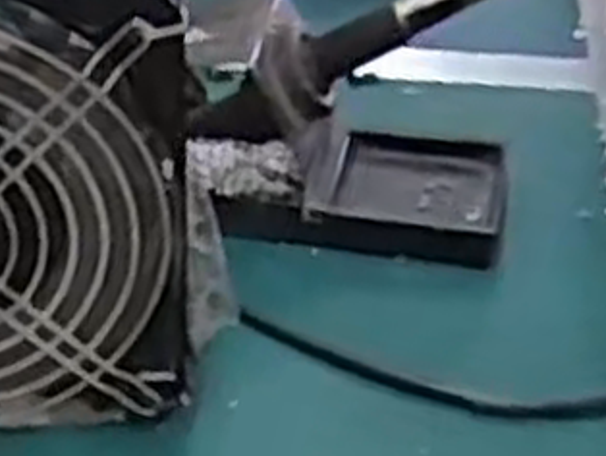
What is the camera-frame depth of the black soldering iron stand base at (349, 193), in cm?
57.7
